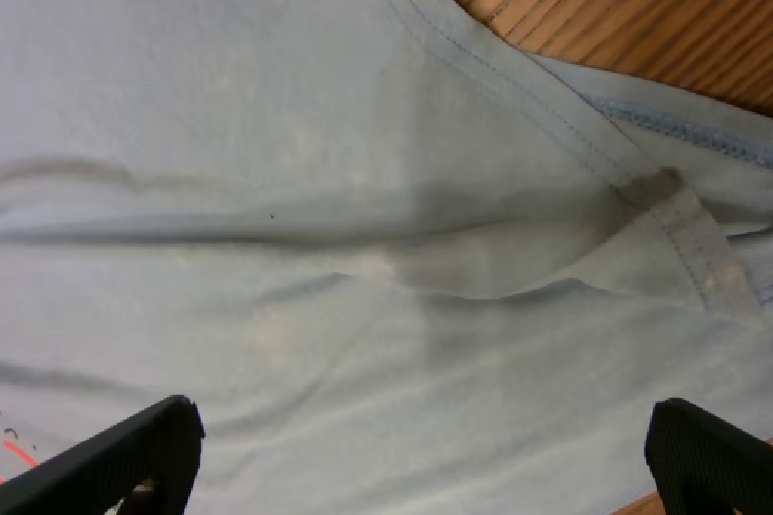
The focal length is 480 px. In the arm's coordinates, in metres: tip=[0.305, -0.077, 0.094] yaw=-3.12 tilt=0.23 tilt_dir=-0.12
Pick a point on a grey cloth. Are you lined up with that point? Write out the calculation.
Grey cloth: pixel (406, 236)
Where the gripper would land: (483, 240)
Gap right in the picture: about -0.031 m
Gap up in the picture: about -0.002 m
Picture right, in the arm's axes = (cos(yaw), sin(yaw)) = (cos(-3.12), sin(-3.12)) = (-1.000, -0.022)
Picture up, in the arm's axes = (-sin(yaw), cos(yaw)) = (0.022, -1.000)
Move = gap right * picture right + gap up * picture up = -0.031 * (-1.000, -0.022) + (-0.002) * (0.022, -1.000) = (0.031, 0.003) m
New position = tip + move = (0.305, -0.077) + (0.031, 0.003) = (0.336, -0.074) m
Length of the move = sqrt(0.031^2 + 0.003^2) = 0.031 m
Lined up (within 0.02 m)? 0.031 >= 0.02, so no
